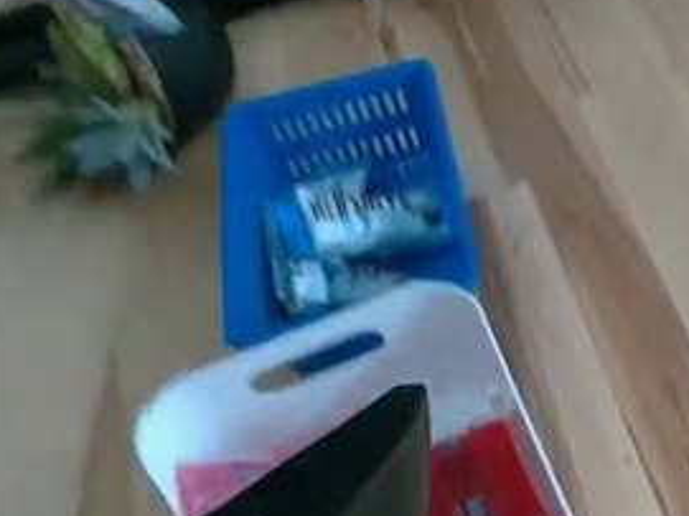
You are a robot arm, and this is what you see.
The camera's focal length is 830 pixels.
Input: I'm wondering how far the surface at (601, 390) is from the surface at (240, 507). Measure in millimeters.
Output: 317
Input: Which is closest to the camera between the surface at (85, 364) and the surface at (601, 390)?
Output: surface at (601, 390)
Input: Pick the farther one: the surface at (47, 258) or the surface at (240, 507).
Output: surface at (47, 258)
